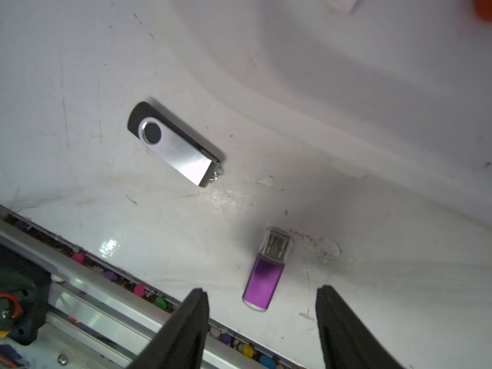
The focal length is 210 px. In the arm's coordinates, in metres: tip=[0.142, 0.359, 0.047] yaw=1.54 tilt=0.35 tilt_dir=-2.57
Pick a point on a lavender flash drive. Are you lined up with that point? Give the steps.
Lavender flash drive: pixel (271, 259)
Spot straight below the gripper: (271, 265)
Gap right in the image ~ 0.000 m
Gap up in the image ~ 0.004 m
Image right, in the arm's axes = (cos(yaw), sin(yaw)) = (cos(1.54), sin(1.54)) = (0.031, 1.000)
Image up, in the arm's axes = (-sin(yaw), cos(yaw)) = (-1.000, 0.031)
Move = gap right * image right + gap up * image up = 0.000 * (0.031, 1.000) + 0.004 * (-1.000, 0.031) = (-0.004, 0.000) m
Target = tip + move = (0.142, 0.359) + (-0.004, 0.000) = (0.138, 0.359) m
Distance to move = sqrt((-0.004)**2 + 0.000**2) = 0.004 m
Lined up (within 0.02 m)? 0.004 < 0.02, so yes
